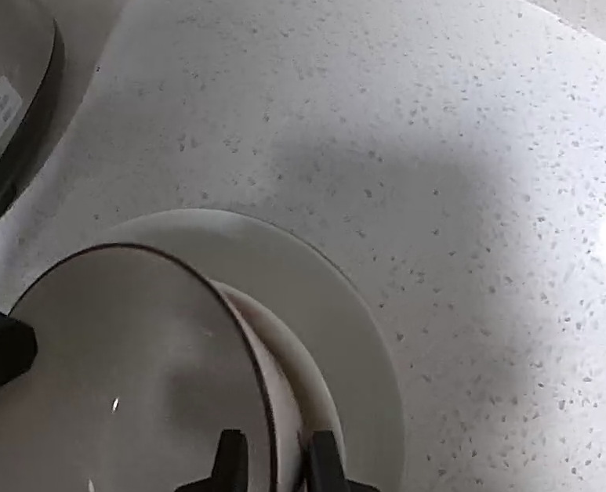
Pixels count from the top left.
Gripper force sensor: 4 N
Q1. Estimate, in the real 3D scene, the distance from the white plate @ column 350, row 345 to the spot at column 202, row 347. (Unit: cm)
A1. It's about 6.2 cm.

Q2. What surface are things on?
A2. A speckled white countertop

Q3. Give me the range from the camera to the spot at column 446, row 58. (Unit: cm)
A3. About 23.7 cm.

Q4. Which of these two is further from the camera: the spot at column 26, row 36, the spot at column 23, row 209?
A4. The spot at column 23, row 209, I'd say.

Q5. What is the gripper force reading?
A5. 4 N

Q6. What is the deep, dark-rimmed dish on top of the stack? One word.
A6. Bowl

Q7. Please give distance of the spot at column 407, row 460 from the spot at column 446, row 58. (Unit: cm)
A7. ~19.9 cm

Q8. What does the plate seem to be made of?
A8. Glazed ceramic

